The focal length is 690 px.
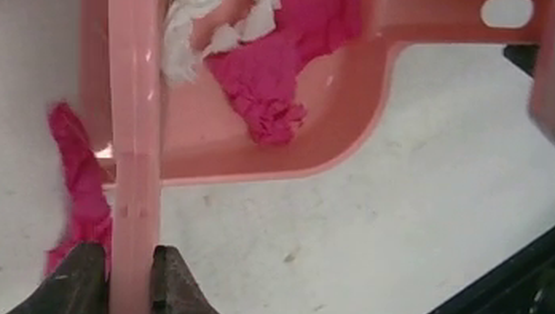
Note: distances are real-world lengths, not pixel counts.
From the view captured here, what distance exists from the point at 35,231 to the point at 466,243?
273 millimetres

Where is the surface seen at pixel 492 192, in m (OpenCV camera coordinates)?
(0.125, 0.021, 0.437)

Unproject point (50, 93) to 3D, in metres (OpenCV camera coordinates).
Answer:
(-0.085, -0.024, 0.249)

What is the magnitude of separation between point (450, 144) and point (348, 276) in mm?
91

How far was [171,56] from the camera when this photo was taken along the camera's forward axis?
10.55 inches

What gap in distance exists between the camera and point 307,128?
31.7 cm

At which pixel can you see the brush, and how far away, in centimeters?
(133,27), 13.8 centimeters

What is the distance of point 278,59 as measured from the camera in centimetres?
29.4

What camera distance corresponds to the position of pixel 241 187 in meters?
0.320

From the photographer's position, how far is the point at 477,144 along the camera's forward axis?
1.355 ft

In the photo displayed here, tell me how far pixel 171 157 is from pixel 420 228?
17.8 cm

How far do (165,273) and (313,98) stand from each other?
20.7cm

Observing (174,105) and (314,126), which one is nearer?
(174,105)

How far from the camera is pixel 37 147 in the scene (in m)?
0.253

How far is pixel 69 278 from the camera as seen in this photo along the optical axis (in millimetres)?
113

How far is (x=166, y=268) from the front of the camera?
0.395 ft

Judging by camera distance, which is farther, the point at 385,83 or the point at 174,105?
the point at 385,83

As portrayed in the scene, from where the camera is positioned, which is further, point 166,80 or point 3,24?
point 166,80
